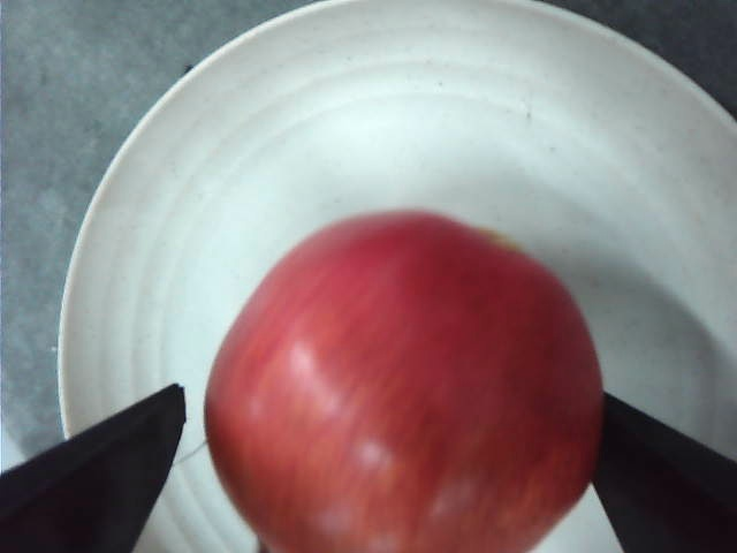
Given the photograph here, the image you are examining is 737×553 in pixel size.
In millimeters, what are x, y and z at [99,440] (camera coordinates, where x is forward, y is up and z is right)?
(93, -29, -49)

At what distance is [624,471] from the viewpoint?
94 mm

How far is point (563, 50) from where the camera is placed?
11.5 cm

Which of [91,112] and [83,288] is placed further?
[91,112]

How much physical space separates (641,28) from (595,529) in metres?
0.126

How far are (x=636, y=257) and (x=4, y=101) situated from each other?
0.734ft

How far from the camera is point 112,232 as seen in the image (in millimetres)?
152

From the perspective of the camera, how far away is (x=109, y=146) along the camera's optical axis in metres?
0.181

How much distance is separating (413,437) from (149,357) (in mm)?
117

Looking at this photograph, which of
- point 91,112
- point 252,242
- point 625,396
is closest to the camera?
point 625,396

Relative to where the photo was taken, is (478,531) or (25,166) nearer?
(478,531)

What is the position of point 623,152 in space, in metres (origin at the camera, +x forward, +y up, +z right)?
(0.119, 0.028, 0.056)

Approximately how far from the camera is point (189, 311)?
16.1cm

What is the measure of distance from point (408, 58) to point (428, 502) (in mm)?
103

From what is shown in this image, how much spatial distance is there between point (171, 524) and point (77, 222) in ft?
0.356

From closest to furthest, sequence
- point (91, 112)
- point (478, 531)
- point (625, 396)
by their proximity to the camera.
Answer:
point (478, 531) → point (625, 396) → point (91, 112)

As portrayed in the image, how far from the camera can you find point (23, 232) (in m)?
0.196

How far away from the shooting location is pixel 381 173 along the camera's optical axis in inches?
5.67

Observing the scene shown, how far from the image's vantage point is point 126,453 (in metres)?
0.092

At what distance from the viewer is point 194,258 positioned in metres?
0.157

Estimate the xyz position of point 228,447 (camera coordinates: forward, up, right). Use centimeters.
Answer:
(8.7, -2.9, -2.5)

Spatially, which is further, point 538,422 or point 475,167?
point 475,167

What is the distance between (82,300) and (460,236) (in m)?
0.122
